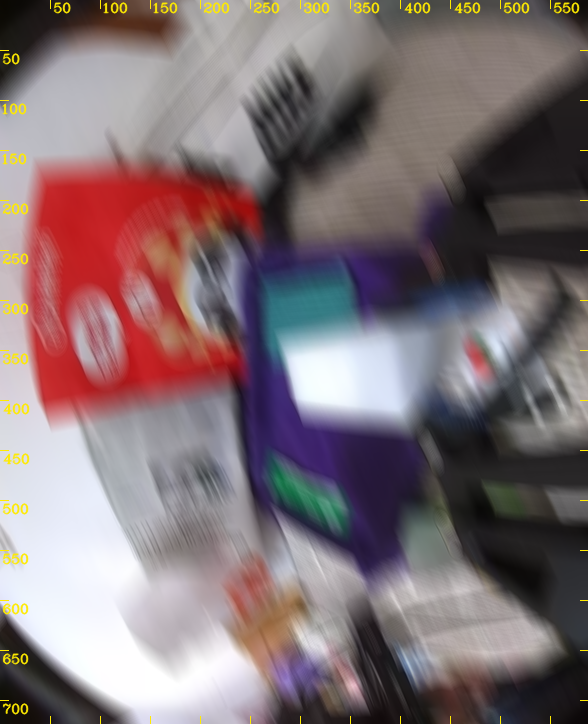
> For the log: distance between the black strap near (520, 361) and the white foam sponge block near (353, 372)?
17cm
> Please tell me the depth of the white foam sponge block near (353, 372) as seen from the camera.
8cm
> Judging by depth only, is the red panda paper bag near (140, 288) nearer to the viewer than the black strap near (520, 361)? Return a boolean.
False
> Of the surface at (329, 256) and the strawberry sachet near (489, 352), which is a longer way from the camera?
The surface at (329, 256)
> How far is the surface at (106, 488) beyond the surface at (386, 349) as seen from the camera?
16cm
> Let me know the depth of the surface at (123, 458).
24cm
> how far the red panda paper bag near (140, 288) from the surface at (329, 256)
18cm
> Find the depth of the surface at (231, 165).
23cm
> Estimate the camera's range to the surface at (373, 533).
27cm
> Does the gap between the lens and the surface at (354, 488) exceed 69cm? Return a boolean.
False
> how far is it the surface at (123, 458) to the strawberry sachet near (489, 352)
37cm
